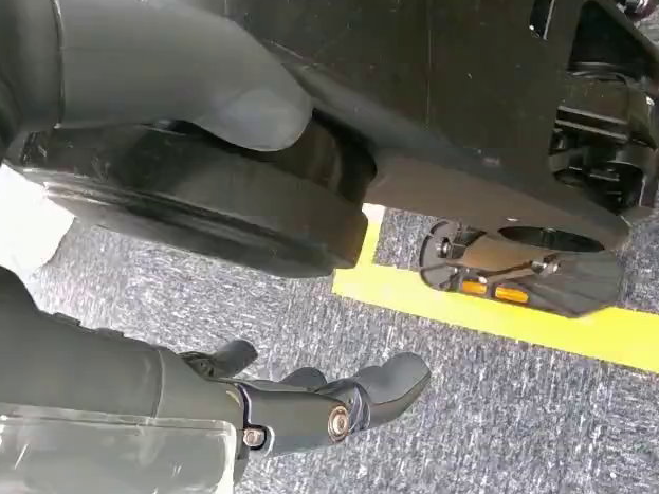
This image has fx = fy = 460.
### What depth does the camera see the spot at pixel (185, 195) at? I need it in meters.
I'd estimate 0.095 meters.

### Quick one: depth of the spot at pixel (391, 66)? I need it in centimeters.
The depth is 10.7 centimeters.

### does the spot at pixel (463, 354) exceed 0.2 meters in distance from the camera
Yes.

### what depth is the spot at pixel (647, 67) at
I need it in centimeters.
The depth is 16.5 centimeters.

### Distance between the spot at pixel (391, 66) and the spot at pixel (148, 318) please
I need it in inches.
Just about 25.7 inches.

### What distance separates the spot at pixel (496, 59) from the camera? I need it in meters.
Somewhere near 0.123 meters.

